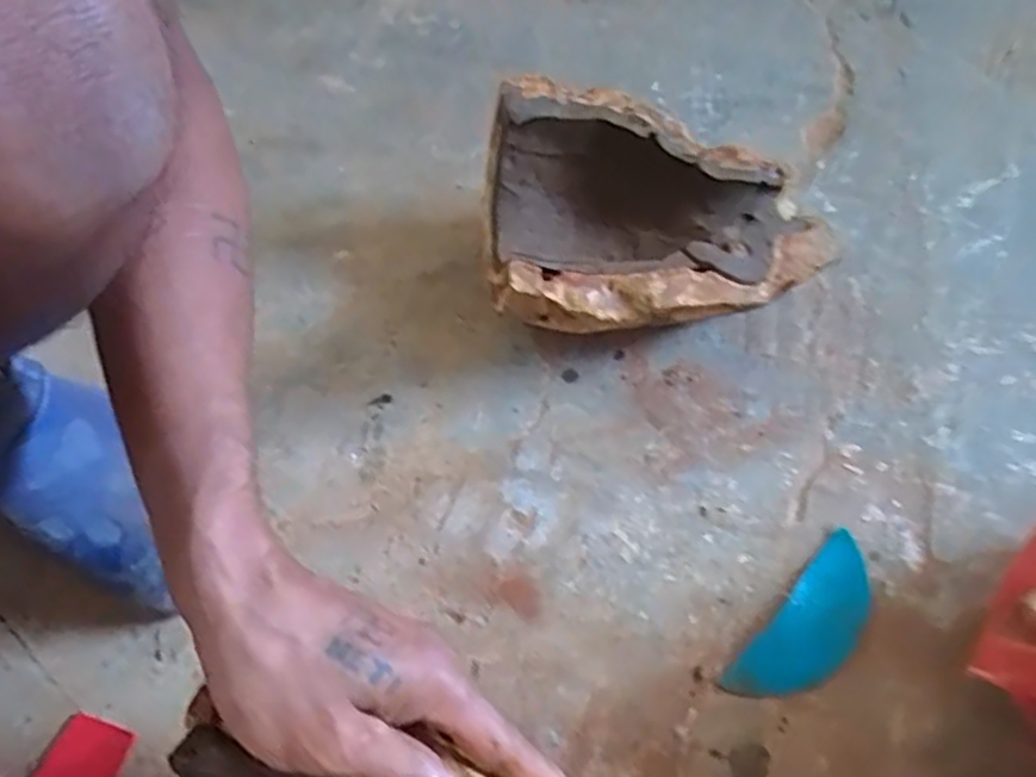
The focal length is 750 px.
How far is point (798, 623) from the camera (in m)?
0.428
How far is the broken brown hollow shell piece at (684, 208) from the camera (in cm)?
53.7
